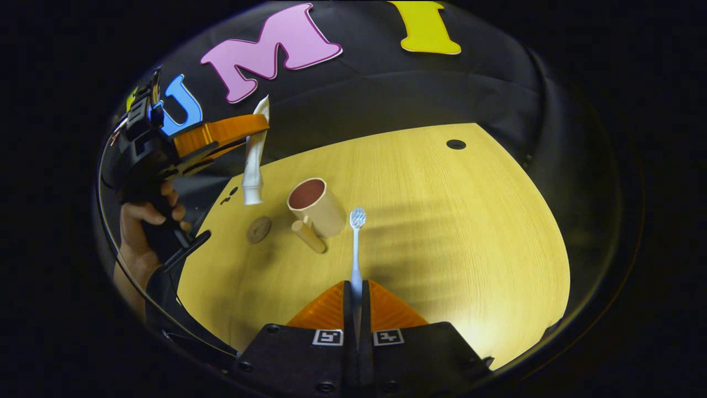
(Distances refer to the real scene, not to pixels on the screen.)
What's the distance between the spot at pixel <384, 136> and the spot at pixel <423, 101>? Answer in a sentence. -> It comes to 18.4 cm.
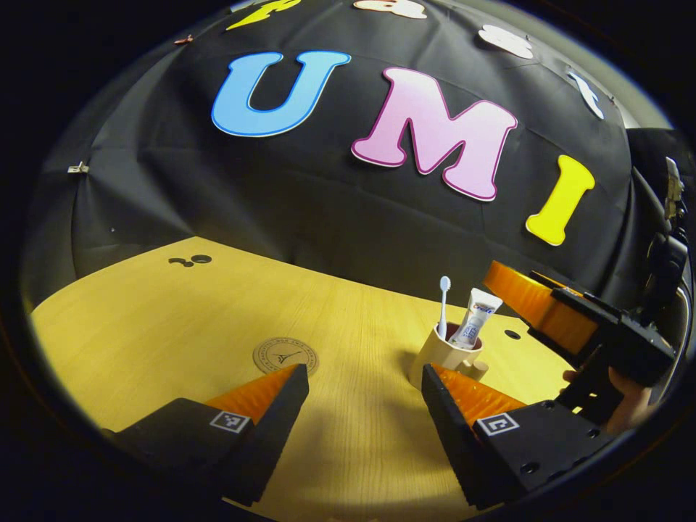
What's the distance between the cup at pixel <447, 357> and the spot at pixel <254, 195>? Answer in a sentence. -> It comes to 55.1 cm.
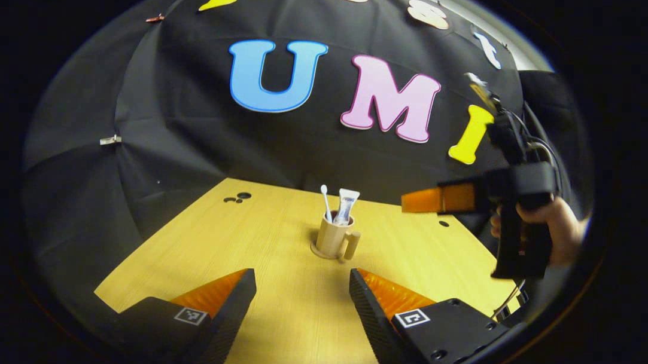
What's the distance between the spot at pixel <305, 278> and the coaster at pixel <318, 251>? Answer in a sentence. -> It comes to 9.7 cm.
